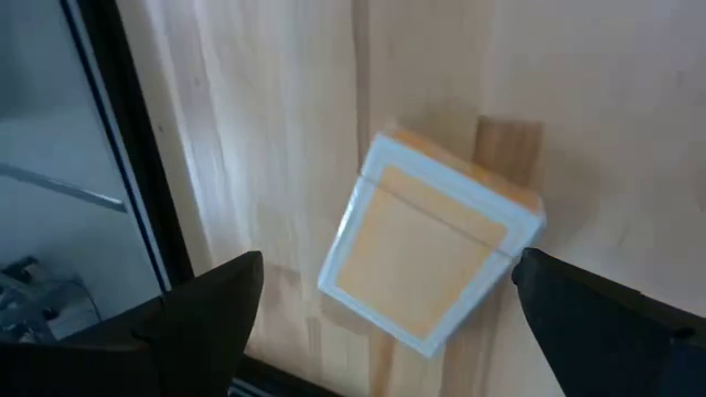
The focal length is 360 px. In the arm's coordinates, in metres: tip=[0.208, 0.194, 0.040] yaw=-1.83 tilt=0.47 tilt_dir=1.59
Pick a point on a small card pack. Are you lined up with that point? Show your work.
Small card pack: at (429, 243)
Spot straight below the gripper: (423, 212)
Offset right in the image ~ 0.003 m
Offset up in the image ~ -0.014 m
Image right, in the arm's axes = (cos(yaw), sin(yaw)) = (cos(-1.83), sin(-1.83)) = (-0.256, -0.967)
Image up, in the arm's axes = (-sin(yaw), cos(yaw)) = (0.967, -0.256)
Move = offset right * image right + offset up * image up = 0.003 * (-0.256, -0.967) + (-0.014) * (0.967, -0.256) = (-0.014, 0.001) m
New position = tip + move = (0.208, 0.194) + (-0.014, 0.001) = (0.194, 0.195) m
Length of the move = sqrt((-0.014)**2 + 0.001**2) = 0.014 m
Lined up (within 0.02 m)? 0.014 < 0.02, so yes
